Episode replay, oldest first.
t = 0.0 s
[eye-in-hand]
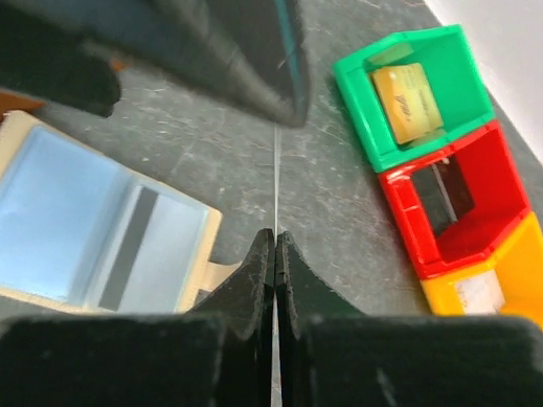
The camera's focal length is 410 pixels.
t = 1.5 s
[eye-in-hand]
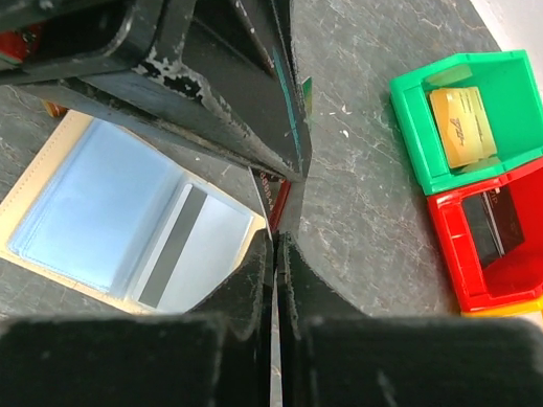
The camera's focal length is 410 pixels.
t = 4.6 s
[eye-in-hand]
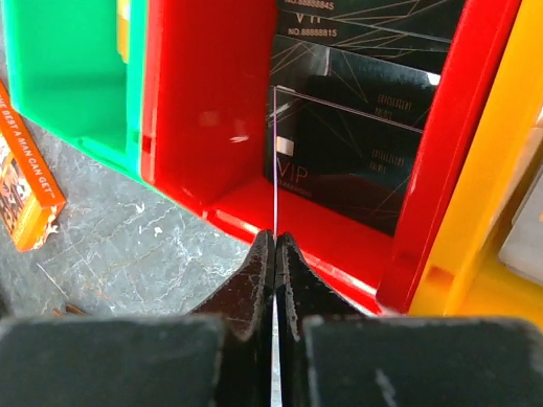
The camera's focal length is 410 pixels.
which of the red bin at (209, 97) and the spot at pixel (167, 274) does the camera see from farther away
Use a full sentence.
Ranking the red bin at (209, 97) and the spot at pixel (167, 274) by depth, the farther comes out as the spot at pixel (167, 274).

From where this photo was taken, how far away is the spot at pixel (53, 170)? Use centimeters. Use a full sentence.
Measured from the camera, the spot at pixel (53, 170) is 39.8 centimeters away.

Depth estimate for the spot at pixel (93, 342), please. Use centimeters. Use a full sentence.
The distance between the lens and the spot at pixel (93, 342) is 3.4 centimeters.

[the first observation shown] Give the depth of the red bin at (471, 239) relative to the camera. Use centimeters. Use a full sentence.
Measured from the camera, the red bin at (471, 239) is 44.9 centimeters away.

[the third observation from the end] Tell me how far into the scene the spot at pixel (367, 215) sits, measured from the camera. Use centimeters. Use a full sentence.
By my estimate, the spot at pixel (367, 215) is 43.2 centimeters from the camera.

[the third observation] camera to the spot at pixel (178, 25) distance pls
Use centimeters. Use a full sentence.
The spot at pixel (178, 25) lies at roughly 14.8 centimeters from the camera.

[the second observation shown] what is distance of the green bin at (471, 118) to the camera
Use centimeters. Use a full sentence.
Looking through the camera, the green bin at (471, 118) is about 47.2 centimeters away.

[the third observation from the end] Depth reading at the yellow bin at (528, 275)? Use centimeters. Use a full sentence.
The z-distance from the camera to the yellow bin at (528, 275) is 50.0 centimeters.

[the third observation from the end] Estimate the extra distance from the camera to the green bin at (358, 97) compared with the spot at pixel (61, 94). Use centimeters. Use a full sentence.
Along the depth axis, the green bin at (358, 97) lies beyond the spot at pixel (61, 94) by 27.9 centimeters.

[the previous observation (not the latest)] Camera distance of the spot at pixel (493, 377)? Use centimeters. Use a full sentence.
The spot at pixel (493, 377) lies at roughly 3.1 centimeters from the camera.

